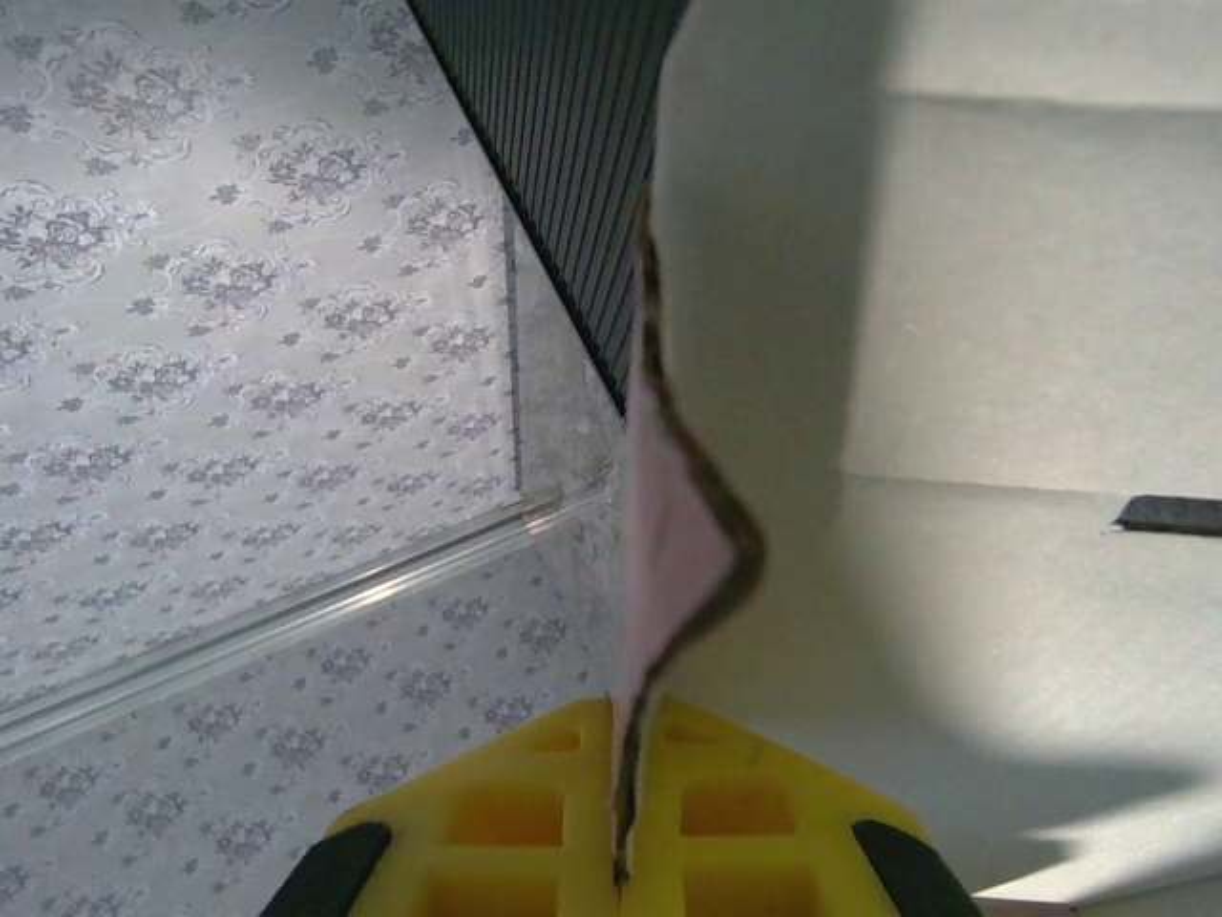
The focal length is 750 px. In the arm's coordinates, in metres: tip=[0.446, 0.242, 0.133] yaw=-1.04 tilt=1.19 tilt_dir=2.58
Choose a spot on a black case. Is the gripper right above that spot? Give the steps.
Black case: pixel (554, 115)
Going straight down, the gripper lands at: (1051, 533)
Gap right in the image ~ -0.121 m
Gap up in the image ~ 0.018 m
Image right, in the arm's axes = (cos(yaw), sin(yaw)) = (cos(-1.04), sin(-1.04)) = (0.506, -0.862)
Image up, in the arm's axes = (-sin(yaw), cos(yaw)) = (0.862, 0.506)
Move = gap right * image right + gap up * image up = -0.121 * (0.506, -0.862) + 0.018 * (0.862, 0.506) = (-0.046, 0.113) m
Goal = tip + move = (0.446, 0.242) + (-0.046, 0.113) = (0.400, 0.355) m
Length of the move = sqrt((-0.046)**2 + 0.113**2) = 0.122 m
Lined up (within 0.02 m)? 0.122 >= 0.02, so no
